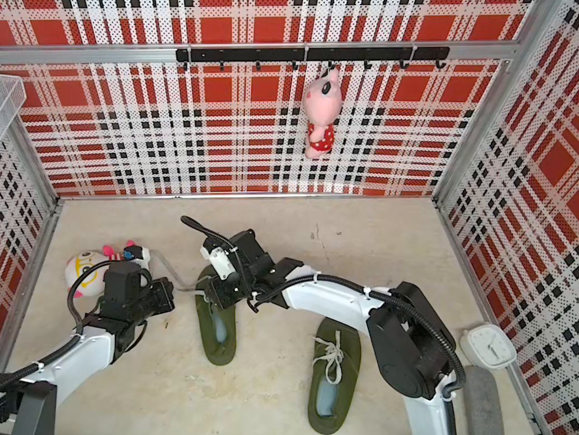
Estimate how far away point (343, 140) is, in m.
1.15
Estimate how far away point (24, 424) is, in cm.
43.3
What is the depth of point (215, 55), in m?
0.91
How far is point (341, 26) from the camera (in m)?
0.89
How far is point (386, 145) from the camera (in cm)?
115.5
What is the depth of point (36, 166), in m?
1.15
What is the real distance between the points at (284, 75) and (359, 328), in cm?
66.2
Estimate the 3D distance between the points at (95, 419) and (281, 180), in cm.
81.8
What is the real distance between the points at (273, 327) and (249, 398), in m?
0.17
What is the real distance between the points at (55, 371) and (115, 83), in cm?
72.6
